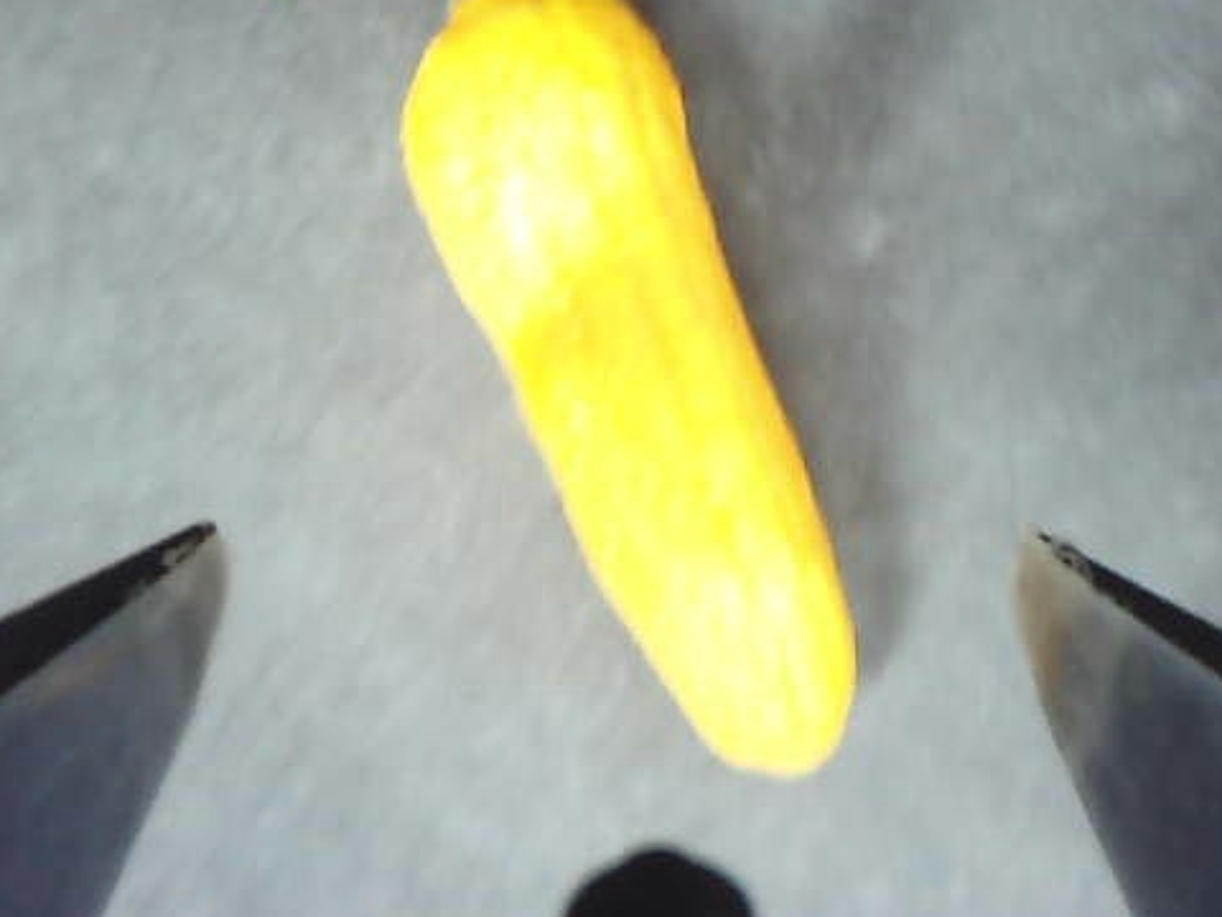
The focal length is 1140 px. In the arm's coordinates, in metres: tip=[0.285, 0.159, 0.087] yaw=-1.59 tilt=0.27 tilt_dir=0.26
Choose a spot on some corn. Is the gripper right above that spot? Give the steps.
Corn: at (625, 390)
Where the gripper would land: (661, 475)
Gap right in the image ≈ -0.005 m
Gap up in the image ≈ 0.013 m
Image right, in the arm's axes = (cos(yaw), sin(yaw)) = (cos(-1.59), sin(-1.59)) = (-0.019, -1.000)
Image up, in the arm's axes = (-sin(yaw), cos(yaw)) = (1.000, -0.019)
Move = gap right × image right + gap up × image up = -0.005 × (-0.019, -1.000) + 0.013 × (1.000, -0.019) = (0.013, 0.005) m
Target = tip + move = (0.285, 0.159) + (0.013, 0.005) = (0.298, 0.164) m
Length of the move = √(0.013² + 0.005²) = 0.014 m
Lined up (within 0.02 m)? 0.014 < 0.02, so yes
